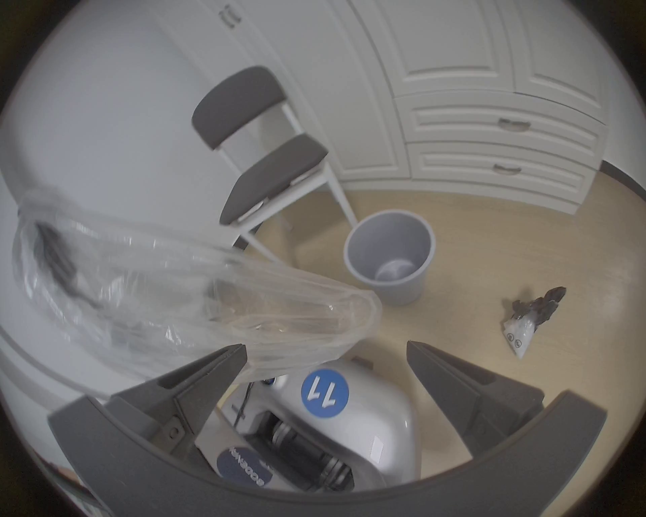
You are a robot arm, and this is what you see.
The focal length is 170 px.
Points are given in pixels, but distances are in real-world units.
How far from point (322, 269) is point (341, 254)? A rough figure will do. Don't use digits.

Four inches.

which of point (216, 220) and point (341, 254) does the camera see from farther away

Point (216, 220).

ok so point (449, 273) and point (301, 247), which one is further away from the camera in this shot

Point (301, 247).

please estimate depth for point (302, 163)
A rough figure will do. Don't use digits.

Seventeen inches.

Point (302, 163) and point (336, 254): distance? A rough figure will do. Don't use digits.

Eighteen inches.

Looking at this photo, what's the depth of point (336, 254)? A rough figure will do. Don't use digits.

Thirty-one inches.

